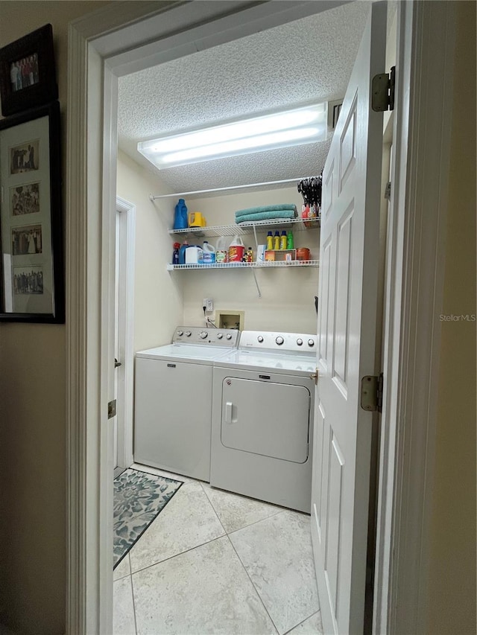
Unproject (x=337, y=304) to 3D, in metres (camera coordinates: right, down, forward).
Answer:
(0.38, -0.05, 0.97)

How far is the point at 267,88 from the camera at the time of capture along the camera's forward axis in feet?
4.58

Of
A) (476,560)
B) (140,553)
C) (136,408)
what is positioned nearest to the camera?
(476,560)

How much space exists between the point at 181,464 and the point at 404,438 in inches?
75.8

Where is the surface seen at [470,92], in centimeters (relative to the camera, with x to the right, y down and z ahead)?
(45, -44, 50)

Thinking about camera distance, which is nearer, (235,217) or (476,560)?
(476,560)

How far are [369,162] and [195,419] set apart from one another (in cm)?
188

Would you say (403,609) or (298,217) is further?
(298,217)

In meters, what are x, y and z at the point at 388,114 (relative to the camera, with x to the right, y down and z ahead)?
(0.67, -0.91, 1.14)

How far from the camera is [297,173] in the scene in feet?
7.34

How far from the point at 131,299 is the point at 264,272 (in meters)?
1.24

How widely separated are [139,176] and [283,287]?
63.3 inches

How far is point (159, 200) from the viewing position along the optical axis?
2.44 meters

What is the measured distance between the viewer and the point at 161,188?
246 cm

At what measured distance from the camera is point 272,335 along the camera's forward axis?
228 cm

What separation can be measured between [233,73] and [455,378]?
1671 millimetres

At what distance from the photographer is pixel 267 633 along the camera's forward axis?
3.49 feet

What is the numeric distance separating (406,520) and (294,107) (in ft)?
6.29

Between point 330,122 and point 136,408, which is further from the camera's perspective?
point 136,408

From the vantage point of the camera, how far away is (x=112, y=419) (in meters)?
0.91

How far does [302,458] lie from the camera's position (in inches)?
65.7

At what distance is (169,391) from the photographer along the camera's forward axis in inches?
80.0

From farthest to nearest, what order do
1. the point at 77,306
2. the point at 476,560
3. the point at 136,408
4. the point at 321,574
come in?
the point at 136,408 → the point at 321,574 → the point at 77,306 → the point at 476,560
